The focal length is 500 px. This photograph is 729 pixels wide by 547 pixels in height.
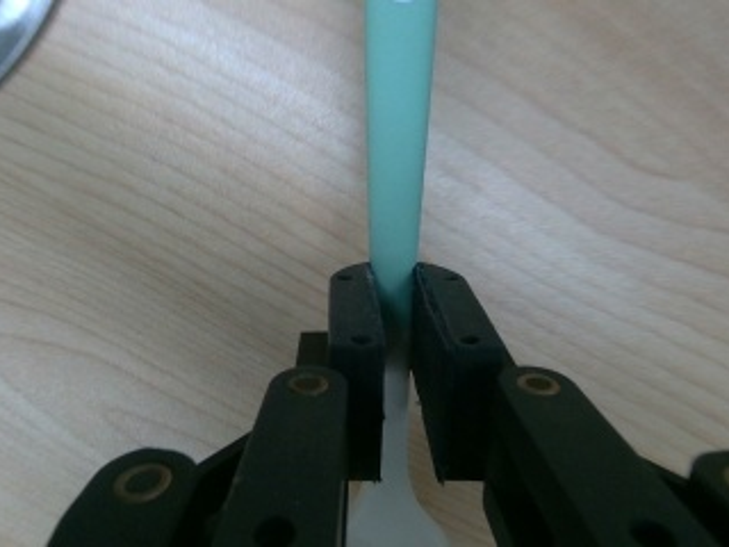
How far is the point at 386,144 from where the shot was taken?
82mm

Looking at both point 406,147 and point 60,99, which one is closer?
point 406,147

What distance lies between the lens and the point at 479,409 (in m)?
0.077

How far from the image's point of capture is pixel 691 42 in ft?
0.418

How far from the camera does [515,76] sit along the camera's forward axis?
0.417ft

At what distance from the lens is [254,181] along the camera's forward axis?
12.8cm

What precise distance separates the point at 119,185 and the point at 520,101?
0.106 m

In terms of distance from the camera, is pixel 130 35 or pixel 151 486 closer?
pixel 151 486

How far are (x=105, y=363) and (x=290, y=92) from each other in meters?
0.087

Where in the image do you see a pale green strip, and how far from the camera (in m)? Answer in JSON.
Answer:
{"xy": [399, 137], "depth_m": 0.081}

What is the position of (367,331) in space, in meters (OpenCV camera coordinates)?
(0.000, 0.009, 0.079)

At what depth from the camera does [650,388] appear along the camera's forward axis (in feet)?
0.448

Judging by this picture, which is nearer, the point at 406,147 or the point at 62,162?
the point at 406,147

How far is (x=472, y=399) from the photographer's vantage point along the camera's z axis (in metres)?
0.076

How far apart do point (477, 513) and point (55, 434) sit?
0.116m

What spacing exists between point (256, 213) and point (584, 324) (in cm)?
9.2

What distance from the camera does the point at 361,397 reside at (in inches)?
3.03

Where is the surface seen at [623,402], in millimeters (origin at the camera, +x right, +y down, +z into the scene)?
(71, 35, 137)
